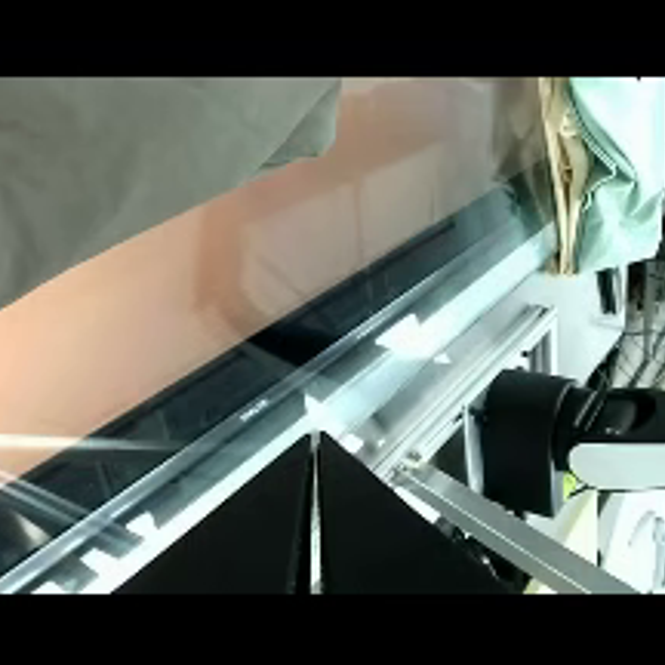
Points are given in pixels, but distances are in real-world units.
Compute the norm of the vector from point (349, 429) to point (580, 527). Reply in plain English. Point (349, 429) and point (580, 527) sit about 59.8 cm from each other.
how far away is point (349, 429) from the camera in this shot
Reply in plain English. The range from the camera to point (349, 429) is 56.9 cm.
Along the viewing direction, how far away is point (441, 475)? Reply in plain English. The camera depth at point (441, 475) is 60.2 cm.
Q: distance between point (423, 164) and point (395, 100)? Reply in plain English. As the crow flies, point (423, 164) to point (395, 100) is 6.9 cm.
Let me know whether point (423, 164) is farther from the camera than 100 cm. no
